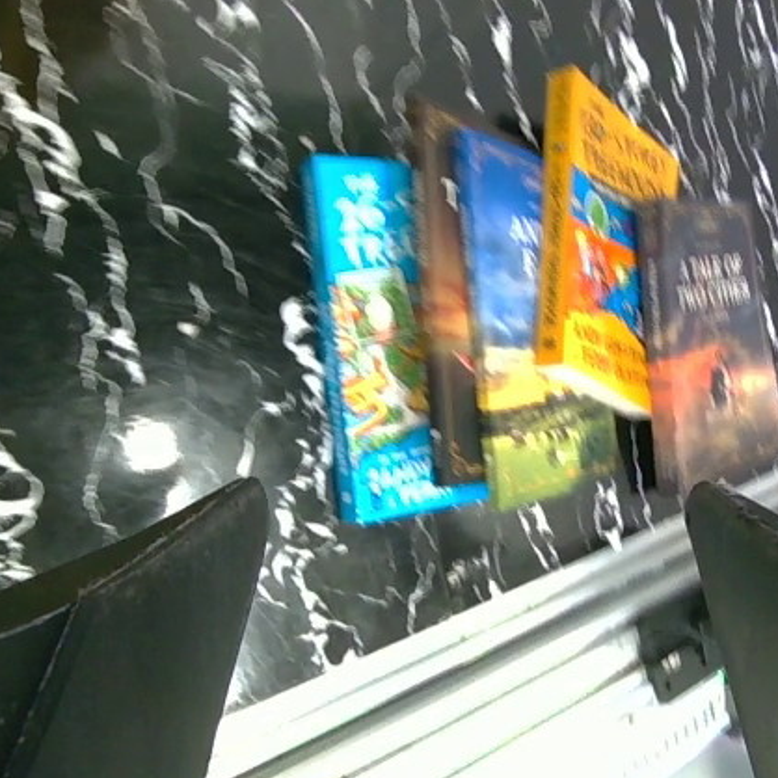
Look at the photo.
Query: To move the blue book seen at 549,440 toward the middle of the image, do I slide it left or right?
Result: Left
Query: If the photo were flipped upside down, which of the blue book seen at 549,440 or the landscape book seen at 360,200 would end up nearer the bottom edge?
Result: The landscape book
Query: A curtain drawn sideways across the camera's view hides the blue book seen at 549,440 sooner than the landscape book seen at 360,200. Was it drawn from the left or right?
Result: Right
